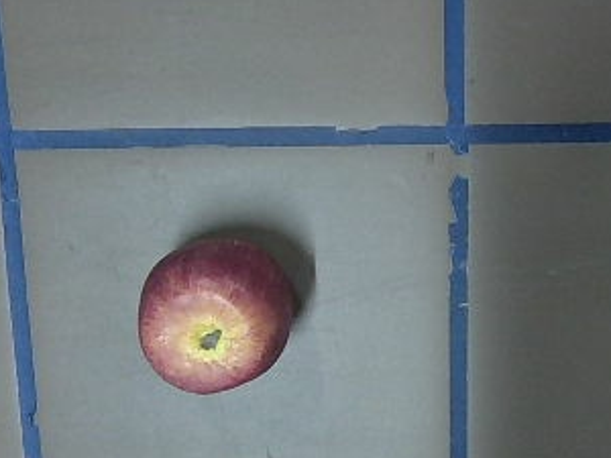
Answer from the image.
### distance the red apple at 214,316 and the spot at pixel 176,393
Tell me briefly.
The distance is about 0.099 m.

### So how far away from us is the spot at pixel 153,198 in this picture? Tell me briefly.
Roughly 0.512 m.

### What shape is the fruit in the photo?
It is roughly round.

### Between the spot at pixel 153,198 and the spot at pixel 416,33, how far is it? Tell me briefly.
Approximately 0.163 m.

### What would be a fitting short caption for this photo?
Red apple on a taped grey surface

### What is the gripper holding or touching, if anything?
Nothing visible

### What is the depth value of the red apple at 214,316? Tell me briefly.
0.449 m from the camera.

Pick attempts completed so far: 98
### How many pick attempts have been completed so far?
98 pick attempts

